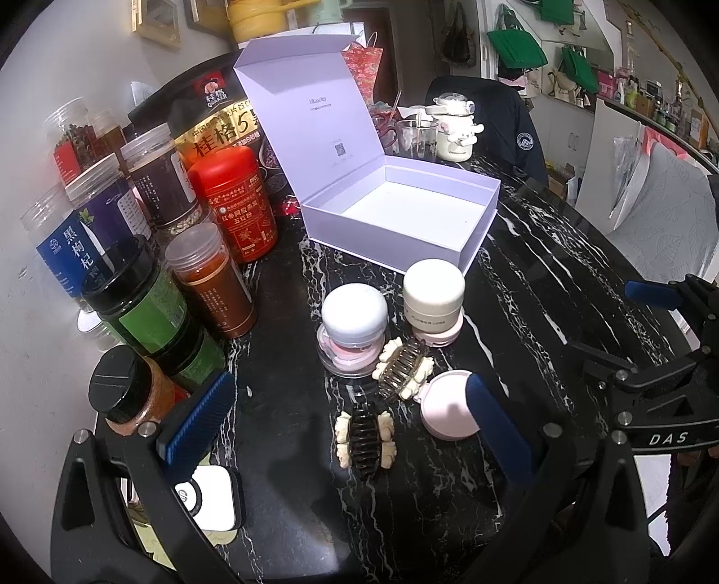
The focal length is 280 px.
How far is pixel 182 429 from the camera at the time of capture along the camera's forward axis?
0.07m

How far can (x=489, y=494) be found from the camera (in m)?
0.15

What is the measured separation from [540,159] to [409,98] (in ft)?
11.24

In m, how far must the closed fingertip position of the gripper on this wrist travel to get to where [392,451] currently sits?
0.09

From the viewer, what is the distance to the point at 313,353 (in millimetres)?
268

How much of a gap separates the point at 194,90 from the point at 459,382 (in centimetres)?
47.3

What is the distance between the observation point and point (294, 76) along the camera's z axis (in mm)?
316

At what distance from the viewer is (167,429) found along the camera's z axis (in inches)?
2.49

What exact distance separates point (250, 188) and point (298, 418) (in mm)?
274

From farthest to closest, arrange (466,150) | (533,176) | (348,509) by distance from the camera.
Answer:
(533,176)
(466,150)
(348,509)

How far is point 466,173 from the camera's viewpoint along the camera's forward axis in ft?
1.32

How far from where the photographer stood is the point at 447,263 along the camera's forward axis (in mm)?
232

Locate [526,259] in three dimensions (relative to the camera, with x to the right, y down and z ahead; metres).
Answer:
(0.242, -0.038, 0.321)

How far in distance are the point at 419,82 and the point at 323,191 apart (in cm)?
357.3

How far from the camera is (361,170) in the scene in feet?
1.43

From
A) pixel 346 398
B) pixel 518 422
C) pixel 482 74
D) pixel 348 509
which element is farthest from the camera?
pixel 482 74

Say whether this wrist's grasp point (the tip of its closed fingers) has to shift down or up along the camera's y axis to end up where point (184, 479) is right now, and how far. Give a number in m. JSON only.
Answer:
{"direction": "down", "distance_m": 0.025}

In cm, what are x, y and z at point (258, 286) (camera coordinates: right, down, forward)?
(-11.9, -0.1, 34.7)

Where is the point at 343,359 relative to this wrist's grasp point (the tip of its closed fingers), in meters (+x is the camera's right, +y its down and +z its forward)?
(-0.005, 0.021, 0.080)

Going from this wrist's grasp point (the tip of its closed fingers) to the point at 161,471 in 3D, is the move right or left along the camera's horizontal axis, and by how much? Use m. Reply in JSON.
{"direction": "left", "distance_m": 0.048}

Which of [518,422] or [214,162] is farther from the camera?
[214,162]

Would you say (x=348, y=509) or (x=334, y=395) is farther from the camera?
(x=334, y=395)

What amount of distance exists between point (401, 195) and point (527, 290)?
27.4 cm

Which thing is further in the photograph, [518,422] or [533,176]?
[533,176]

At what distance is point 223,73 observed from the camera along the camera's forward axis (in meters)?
0.27

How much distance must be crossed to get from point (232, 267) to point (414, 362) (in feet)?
0.63

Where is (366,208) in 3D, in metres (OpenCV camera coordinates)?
(0.028, -0.132, 0.444)
